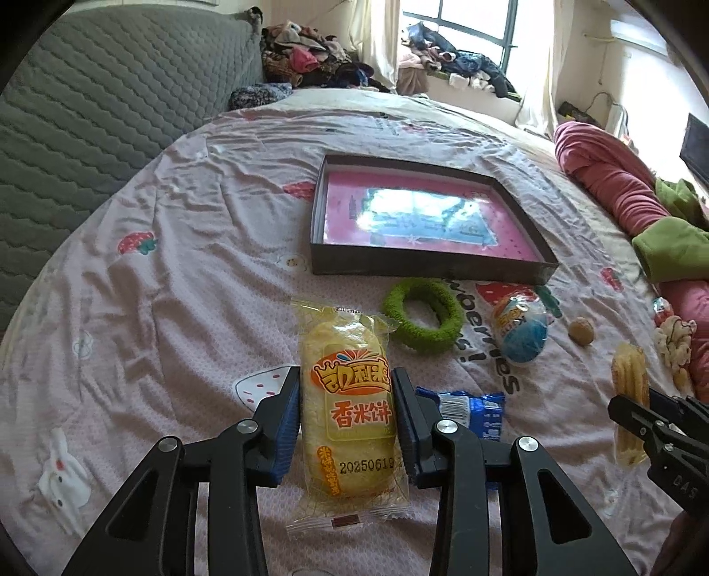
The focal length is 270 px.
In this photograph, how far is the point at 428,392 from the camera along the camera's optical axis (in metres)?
0.177

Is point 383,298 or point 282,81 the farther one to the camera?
point 282,81

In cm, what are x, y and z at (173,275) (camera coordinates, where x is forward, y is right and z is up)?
(23.3, -17.8, 2.9)

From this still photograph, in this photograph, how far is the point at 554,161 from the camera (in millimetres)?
752

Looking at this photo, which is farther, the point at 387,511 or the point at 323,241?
the point at 323,241

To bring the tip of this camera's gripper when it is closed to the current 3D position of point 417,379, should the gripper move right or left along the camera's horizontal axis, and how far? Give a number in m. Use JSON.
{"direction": "right", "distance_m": 0.050}

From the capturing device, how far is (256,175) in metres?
0.376

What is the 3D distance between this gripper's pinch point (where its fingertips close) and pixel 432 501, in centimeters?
10.3

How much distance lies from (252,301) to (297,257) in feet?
0.246

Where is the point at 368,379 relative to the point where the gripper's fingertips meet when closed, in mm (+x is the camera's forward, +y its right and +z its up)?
(-26, 7, 5)

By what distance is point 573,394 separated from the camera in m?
0.176

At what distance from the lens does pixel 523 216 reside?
33.6 cm

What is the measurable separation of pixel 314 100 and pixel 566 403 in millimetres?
1226

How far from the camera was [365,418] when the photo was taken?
95 millimetres

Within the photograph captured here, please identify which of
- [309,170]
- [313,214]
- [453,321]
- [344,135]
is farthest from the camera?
[344,135]

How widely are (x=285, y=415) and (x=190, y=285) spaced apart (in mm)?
203

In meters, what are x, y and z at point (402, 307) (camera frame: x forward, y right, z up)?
(0.223, 0.043, -0.003)

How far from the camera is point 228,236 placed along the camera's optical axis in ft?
0.936

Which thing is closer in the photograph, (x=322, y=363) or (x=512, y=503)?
(x=512, y=503)

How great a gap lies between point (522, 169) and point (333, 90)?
115.2cm

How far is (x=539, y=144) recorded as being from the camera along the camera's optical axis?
924 mm

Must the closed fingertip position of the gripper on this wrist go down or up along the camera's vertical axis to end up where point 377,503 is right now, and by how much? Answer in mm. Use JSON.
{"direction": "down", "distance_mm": 44}

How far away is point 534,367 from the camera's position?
20.0cm

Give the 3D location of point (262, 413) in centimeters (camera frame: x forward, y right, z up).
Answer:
(8.6, -3.0, -3.8)

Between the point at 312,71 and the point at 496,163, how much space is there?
1.394 m

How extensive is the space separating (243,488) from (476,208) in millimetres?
431

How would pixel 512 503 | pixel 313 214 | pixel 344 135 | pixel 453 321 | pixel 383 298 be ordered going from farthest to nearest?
pixel 344 135 → pixel 313 214 → pixel 383 298 → pixel 453 321 → pixel 512 503
